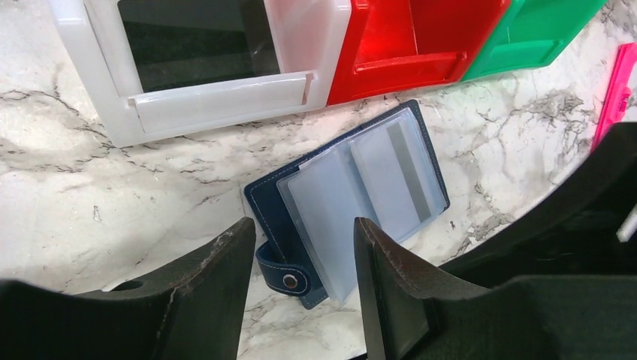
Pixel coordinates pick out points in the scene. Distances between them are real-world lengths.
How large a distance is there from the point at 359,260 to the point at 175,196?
12.7cm

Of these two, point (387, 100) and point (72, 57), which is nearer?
point (72, 57)

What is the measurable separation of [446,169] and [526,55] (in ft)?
0.374

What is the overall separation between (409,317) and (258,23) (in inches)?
8.17

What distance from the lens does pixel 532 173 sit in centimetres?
35.1

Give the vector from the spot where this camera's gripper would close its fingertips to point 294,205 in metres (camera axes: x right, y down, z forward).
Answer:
(-0.011, -0.004, 0.073)

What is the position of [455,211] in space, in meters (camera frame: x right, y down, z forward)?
(0.126, 0.026, 0.304)

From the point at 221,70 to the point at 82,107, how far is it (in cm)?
7.9

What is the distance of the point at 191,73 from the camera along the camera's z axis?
198mm

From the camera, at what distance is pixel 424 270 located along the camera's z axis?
86 mm

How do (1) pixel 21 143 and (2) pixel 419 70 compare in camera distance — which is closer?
(1) pixel 21 143

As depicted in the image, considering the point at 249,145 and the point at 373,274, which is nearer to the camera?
the point at 373,274

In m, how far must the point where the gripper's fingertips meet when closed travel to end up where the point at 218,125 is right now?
0.079

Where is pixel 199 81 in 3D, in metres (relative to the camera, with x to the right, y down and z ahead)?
(-0.075, -0.063, 0.200)

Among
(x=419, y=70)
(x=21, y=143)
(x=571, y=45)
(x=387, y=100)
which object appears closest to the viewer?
(x=21, y=143)

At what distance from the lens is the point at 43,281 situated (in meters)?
0.174

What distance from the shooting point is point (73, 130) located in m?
0.176

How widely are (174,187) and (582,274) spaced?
216 mm

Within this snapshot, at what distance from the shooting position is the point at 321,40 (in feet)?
0.558

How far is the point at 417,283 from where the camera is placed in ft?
0.242

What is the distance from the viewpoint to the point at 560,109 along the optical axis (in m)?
0.367

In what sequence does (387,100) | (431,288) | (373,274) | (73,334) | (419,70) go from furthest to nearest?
1. (387,100)
2. (419,70)
3. (373,274)
4. (431,288)
5. (73,334)

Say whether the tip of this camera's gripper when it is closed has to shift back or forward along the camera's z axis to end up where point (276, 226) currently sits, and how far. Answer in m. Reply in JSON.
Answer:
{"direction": "forward", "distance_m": 0.076}

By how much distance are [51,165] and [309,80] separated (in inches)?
5.77

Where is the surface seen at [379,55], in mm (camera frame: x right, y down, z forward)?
(46, -101, 256)

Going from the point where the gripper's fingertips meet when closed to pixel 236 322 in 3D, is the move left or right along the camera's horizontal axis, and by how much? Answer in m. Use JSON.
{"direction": "left", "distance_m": 0.022}

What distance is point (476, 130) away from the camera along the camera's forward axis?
0.310m
